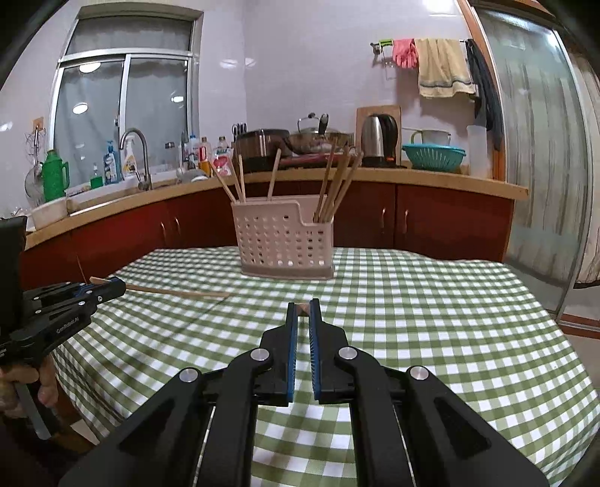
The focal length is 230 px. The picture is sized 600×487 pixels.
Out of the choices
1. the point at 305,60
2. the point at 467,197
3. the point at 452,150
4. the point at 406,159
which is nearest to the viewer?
the point at 467,197

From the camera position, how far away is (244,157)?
1077 millimetres

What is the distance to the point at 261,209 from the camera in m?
0.385

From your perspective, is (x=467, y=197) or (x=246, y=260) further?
(x=467, y=197)

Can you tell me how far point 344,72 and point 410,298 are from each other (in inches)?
52.15

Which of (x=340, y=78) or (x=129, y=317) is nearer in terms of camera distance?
(x=129, y=317)

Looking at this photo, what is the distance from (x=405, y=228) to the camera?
638 mm

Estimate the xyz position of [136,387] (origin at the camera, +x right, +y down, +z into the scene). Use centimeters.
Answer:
(-19.2, 15.5, 18.0)

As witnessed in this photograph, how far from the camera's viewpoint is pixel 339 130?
1190mm

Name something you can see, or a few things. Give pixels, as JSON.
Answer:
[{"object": "glass sliding door", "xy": [540, 150]}]

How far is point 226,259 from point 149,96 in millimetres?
1524

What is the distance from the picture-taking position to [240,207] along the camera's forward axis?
1.302 ft

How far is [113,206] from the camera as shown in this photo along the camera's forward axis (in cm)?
56.8

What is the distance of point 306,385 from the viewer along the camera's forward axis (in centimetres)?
20.2

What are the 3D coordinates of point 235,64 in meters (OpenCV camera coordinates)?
(-0.536, -1.520, 1.328)

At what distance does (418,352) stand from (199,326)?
294 millimetres

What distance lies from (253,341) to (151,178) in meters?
1.304

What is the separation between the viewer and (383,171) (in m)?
0.610
